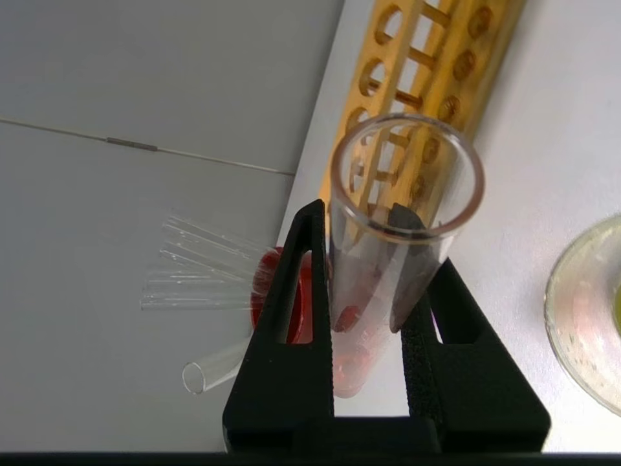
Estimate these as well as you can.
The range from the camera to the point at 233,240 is 0.484 m.
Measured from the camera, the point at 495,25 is 0.264 m away.
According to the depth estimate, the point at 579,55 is 0.230 m from the camera.
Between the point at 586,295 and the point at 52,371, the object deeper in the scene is the point at 52,371.
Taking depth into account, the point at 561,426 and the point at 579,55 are 0.207 m apart.
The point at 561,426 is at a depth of 0.223 m.
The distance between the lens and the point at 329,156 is 0.416 m.
